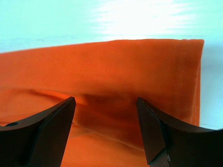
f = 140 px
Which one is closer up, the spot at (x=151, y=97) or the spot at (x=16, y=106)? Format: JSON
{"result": "spot at (x=151, y=97)"}
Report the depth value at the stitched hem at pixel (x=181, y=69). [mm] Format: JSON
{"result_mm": 129}
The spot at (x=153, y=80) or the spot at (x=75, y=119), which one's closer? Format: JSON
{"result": "spot at (x=153, y=80)"}
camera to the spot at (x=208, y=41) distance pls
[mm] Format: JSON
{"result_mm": 120}
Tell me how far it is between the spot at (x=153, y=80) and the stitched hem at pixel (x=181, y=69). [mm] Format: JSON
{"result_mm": 27}
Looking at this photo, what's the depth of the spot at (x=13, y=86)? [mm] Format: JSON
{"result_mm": 189}
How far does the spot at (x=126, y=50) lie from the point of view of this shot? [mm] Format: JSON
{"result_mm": 140}
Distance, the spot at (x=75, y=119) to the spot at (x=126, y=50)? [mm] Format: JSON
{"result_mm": 108}
